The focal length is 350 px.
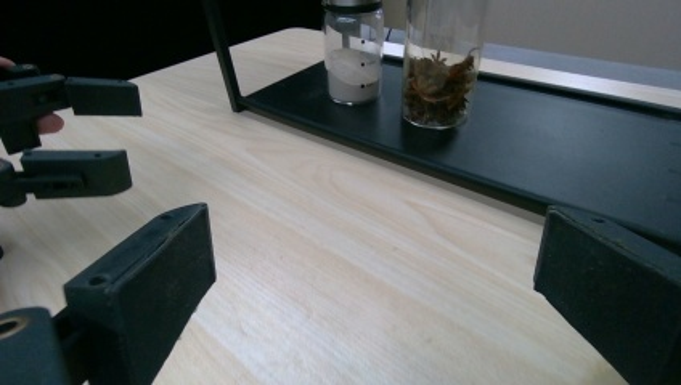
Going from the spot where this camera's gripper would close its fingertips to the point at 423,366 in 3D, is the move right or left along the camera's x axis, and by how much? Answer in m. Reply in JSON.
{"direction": "right", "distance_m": 0.030}

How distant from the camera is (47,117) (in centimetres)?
21.5

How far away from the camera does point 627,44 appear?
124.1cm

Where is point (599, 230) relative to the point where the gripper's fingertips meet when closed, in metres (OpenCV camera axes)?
(0.048, 0.002, -0.037)

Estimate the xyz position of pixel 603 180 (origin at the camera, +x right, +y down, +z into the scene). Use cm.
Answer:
(19.1, -0.9, 25.2)

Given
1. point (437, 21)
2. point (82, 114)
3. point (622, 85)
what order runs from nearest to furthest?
point (82, 114)
point (437, 21)
point (622, 85)

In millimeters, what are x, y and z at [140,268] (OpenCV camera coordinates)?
(-37, 14, 64)

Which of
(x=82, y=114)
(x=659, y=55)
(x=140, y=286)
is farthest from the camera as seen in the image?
(x=659, y=55)

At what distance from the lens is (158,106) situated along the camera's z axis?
403 mm

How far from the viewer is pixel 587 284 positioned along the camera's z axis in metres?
0.077

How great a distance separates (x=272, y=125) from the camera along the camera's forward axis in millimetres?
354

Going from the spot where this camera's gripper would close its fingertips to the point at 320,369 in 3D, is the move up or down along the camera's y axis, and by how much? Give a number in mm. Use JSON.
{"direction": "down", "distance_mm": 77}

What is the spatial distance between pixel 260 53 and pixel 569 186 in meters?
0.467

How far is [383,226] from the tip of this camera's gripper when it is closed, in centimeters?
12.5

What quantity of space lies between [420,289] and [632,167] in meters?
0.201

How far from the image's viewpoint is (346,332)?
17.7 cm

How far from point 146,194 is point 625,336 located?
295 mm

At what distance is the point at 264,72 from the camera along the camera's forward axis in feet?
1.568

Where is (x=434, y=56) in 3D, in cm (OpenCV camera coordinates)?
(7.6, -11.0, 28.2)

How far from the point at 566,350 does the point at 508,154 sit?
0.162 metres

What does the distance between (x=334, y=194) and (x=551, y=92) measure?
266mm

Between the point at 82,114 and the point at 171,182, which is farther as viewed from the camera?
the point at 171,182

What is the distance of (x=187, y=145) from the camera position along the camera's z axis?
1.085 feet

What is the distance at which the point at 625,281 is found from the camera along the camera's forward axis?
68 mm

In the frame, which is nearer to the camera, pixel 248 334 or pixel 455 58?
pixel 248 334

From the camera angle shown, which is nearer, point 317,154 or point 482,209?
point 482,209

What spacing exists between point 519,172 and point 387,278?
14.1 cm
